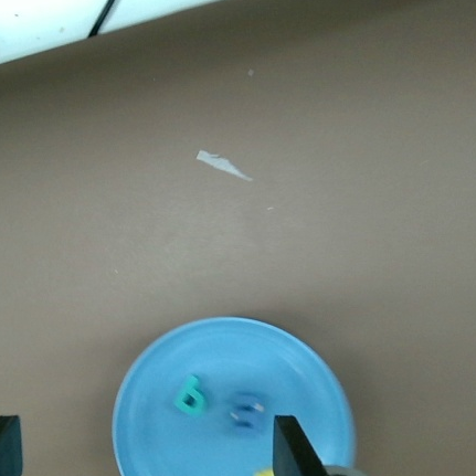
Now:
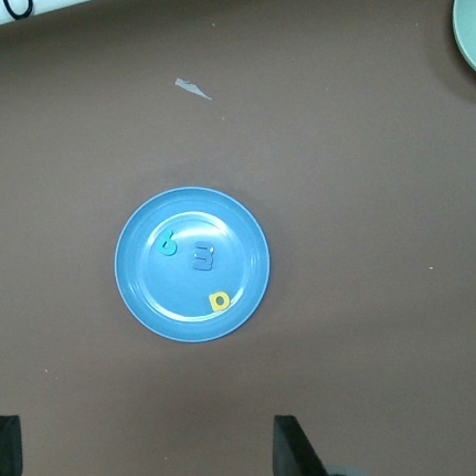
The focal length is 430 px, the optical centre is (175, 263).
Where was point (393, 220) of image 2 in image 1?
out of view
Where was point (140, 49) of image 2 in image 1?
[146, 109]
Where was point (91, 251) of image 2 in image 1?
[79, 402]
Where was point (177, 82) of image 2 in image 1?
[200, 156]
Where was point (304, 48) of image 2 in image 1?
[386, 103]
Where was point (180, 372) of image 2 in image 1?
out of view
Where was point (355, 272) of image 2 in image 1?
out of view
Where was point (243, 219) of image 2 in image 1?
[306, 363]
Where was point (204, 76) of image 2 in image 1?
[240, 147]
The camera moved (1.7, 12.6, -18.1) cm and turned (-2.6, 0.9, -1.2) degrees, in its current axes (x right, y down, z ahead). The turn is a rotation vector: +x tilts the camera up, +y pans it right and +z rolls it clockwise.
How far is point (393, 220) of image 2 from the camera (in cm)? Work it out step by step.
Match in image 1: out of view, so can't triangulate
Estimated depth ≈ 54.6 cm
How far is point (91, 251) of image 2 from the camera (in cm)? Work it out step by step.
Match in image 1: (79, 402)
Lens distortion: small
With the camera's turn undone = (79, 402) rotated by (2.6, -0.9, 1.2) degrees = (71, 379)
Parallax in y = 379 − 251 = 128 px
Pixels from centre = 379 − 263 = 116 px
Depth = (focal length × move down − pixels from centre × move ahead) / parallax = (430 × 12.6 − 116 × (-18.1)) / 128 = (5418 − (-2099.6)) / 128 = 7517.6 / 128 = 58.7 cm
